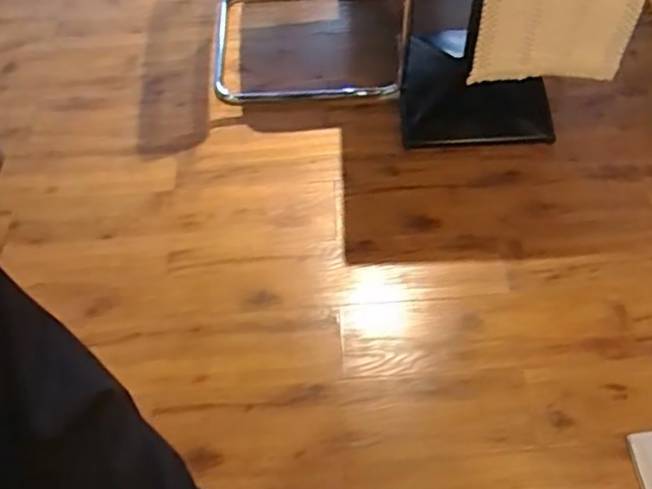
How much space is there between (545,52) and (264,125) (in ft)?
2.490

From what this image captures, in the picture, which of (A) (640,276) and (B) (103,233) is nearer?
(A) (640,276)

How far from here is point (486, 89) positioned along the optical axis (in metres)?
1.572

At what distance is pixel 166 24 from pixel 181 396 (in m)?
1.066

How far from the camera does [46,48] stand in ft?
5.951

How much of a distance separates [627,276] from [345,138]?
29.57 inches

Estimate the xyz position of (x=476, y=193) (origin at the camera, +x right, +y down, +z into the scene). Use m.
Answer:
(0.368, -0.129, 1.545)

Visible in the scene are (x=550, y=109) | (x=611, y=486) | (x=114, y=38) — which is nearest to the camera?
(x=611, y=486)

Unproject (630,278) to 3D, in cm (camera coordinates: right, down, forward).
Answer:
(68.4, 7.3, 141.7)

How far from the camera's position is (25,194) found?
63.07 inches

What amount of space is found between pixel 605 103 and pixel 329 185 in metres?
0.742

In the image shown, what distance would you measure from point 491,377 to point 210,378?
58.7 centimetres

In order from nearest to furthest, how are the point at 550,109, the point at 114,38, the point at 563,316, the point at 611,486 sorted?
the point at 611,486 < the point at 563,316 < the point at 550,109 < the point at 114,38

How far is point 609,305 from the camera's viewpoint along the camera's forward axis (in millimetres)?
1400

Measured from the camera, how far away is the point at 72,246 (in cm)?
155.7

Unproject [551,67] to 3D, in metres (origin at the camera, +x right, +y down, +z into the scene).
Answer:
(0.441, -0.348, 1.208)

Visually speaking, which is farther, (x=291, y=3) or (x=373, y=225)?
(x=291, y=3)

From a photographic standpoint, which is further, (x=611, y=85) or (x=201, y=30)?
(x=201, y=30)

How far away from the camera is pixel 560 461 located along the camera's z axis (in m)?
1.290

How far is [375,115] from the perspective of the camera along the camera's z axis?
166.4 cm

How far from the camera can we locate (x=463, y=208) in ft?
5.034

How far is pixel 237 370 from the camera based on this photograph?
141.4 centimetres

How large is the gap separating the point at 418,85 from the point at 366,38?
0.233m
